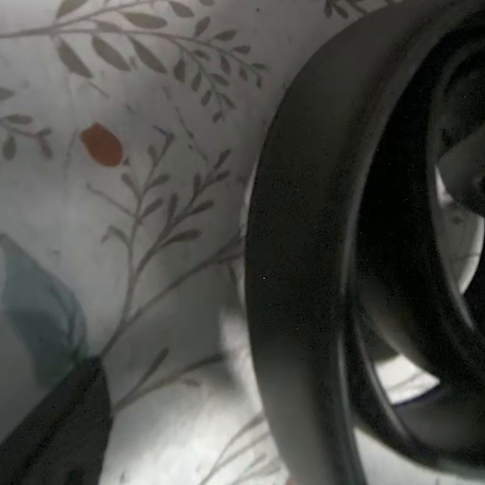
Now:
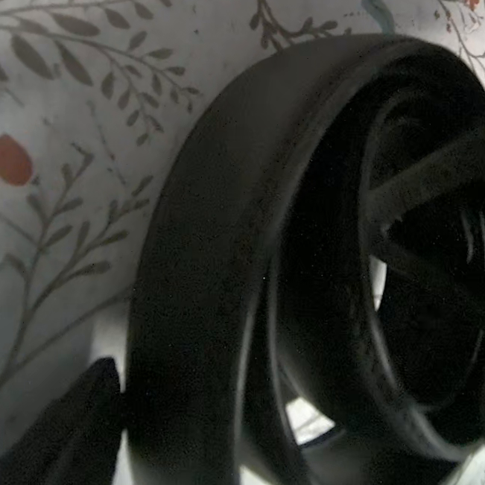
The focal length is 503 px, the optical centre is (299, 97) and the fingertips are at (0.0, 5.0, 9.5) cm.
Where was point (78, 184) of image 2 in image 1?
[163, 162]
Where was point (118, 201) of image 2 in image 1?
[200, 174]
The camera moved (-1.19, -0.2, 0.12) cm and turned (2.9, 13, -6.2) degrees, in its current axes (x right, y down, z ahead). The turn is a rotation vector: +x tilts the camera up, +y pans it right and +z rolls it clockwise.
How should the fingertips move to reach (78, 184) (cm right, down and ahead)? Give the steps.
In image 1: (163, 162)
Lens distortion: small
Without the rotation = (163, 162) rotated by (-2.9, -13, 6.2) degrees = (20, 172)
Disparity in x = 20 - 78 = -58 px
Pixels from centre = 20 - 299 = -279 px
Depth = (focal length * move right - pixels from centre * move ahead) / disparity = (503 * (-1.19) - (-279) * 0.12) / (-58) = (-598.57 - (-33.48)) / (-58) = -565.09 / (-58) = 9.7 cm
Right of the camera = (x - centre x) * depth / focal length = (78 - 299) * 9.7 / 503 = -4.3 cm
Down from the camera = (y - centre y) * depth / focal length = (184 - 97) * 9.7 / 503 = 1.7 cm
Offset = (right, down, depth) - fingertips = (-4.3, 1.7, 9.7) - (0.0, 5.0, 9.5) = (-4.3, -3.3, 0.2) cm
Between the fingers? no
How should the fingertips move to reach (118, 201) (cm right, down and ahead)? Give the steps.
In image 1: (200, 174)
Lens distortion: small
Without the rotation = (200, 174) rotated by (-2.9, -13, 6.2) degrees = (62, 189)
Disparity in x = 62 - 118 = -56 px
Pixels from centre = 62 - 299 = -237 px
Depth = (focal length * move right - pixels from centre * move ahead) / disparity = (503 * (-1.19) - (-237) * 0.12) / (-56) = (-598.57 - (-28.44)) / (-56) = -570.13 / (-56) = 10.2 cm
Right of the camera = (x - centre x) * depth / focal length = (118 - 299) * 10.2 / 503 = -3.7 cm
Down from the camera = (y - centre y) * depth / focal length = (201 - 97) * 10.2 / 503 = 2.1 cm
Offset = (right, down, depth) - fingertips = (-3.7, 2.1, 10.2) - (0.0, 5.0, 9.5) = (-3.7, -2.9, 0.7) cm
Between the fingers? no
